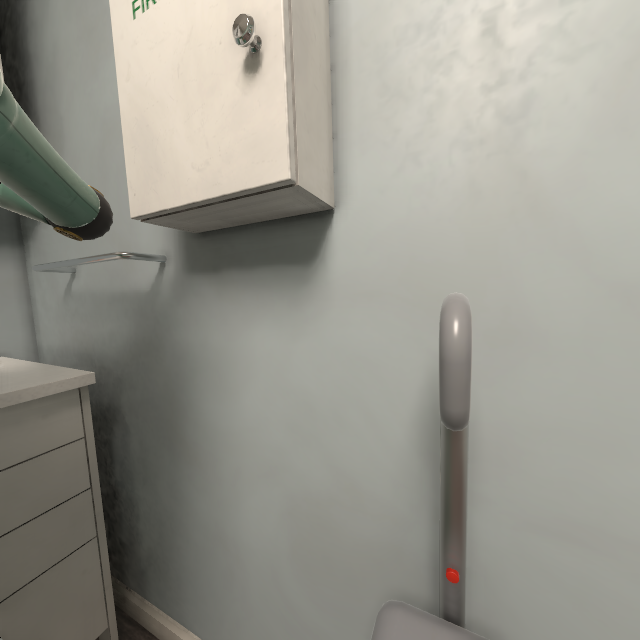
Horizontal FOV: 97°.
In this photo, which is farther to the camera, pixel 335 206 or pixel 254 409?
pixel 254 409

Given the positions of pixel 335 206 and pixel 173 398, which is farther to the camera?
pixel 173 398

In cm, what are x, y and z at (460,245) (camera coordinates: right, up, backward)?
(21.5, 11.4, -42.7)

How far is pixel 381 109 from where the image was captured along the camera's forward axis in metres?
0.456

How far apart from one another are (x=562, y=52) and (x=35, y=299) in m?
1.585

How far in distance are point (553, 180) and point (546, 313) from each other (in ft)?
0.583

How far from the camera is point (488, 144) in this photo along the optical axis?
0.399m

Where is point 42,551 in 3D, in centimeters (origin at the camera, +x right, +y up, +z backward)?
(-67.7, -56.5, -68.1)

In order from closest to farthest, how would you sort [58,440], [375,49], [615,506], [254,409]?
[615,506] → [375,49] → [254,409] → [58,440]

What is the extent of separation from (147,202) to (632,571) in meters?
0.928

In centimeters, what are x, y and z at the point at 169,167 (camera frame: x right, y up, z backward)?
(-25.4, 25.7, -47.1)

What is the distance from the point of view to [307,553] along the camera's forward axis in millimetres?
618

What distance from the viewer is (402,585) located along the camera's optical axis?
52.7 cm

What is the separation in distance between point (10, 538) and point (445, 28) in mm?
1294

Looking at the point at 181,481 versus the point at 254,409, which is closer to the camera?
the point at 254,409

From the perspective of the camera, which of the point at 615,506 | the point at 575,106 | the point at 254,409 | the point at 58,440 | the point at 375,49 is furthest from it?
the point at 58,440

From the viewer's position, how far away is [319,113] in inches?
17.64

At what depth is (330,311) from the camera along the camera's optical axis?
53.3cm

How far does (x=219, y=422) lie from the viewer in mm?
697

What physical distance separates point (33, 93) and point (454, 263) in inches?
55.52

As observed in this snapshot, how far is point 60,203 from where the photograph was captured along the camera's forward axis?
1.302 ft

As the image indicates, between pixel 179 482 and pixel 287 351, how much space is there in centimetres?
55.6

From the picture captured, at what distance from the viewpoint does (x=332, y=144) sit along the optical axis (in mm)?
496
